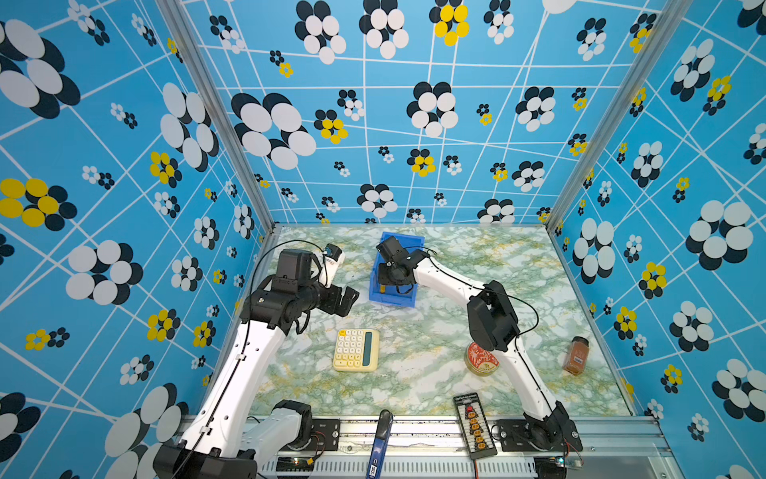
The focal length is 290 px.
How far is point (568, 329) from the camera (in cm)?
94.1
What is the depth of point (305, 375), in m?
0.85
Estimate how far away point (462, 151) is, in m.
1.01
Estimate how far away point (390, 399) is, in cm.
80.9
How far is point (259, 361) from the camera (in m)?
0.45
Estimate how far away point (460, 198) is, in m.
1.17
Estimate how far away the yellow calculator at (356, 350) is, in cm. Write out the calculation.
Real size ≈ 11.8 cm
Opposite edges: (356, 330), (356, 371)
Apparent size = 371 - 330 = 41 px
Depth = focal length × real size / apparent size = 290 × 11.8 / 41 = 83.5 cm
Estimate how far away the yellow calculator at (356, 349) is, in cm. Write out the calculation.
Real size ≈ 13.4 cm
Opposite edges: (334, 349), (379, 349)
Apparent size = 379 - 334 = 45 px
Depth = focal length × real size / apparent size = 290 × 13.4 / 45 = 86.4 cm
